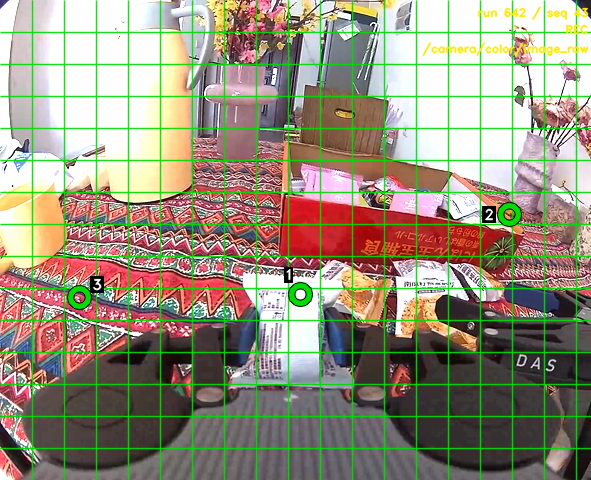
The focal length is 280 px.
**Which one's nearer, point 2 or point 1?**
point 1

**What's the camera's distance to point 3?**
19.1 cm

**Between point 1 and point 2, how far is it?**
68.6 cm

